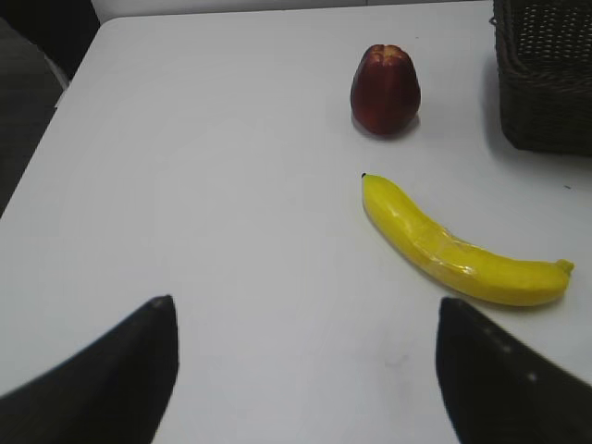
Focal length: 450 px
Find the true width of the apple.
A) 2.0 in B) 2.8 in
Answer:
B) 2.8 in
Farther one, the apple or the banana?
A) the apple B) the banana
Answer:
A) the apple
